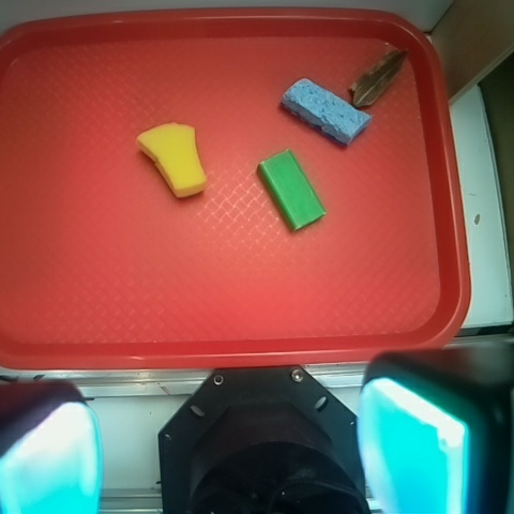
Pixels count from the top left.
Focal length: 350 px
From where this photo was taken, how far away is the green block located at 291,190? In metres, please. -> 0.292 m.
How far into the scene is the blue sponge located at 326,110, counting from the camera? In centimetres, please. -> 29.6 cm.
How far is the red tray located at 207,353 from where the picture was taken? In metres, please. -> 0.271 m.
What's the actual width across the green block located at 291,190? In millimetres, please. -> 32 mm.
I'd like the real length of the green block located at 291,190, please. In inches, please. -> 2.5 in.
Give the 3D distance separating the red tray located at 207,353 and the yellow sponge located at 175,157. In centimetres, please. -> 16.0 cm.
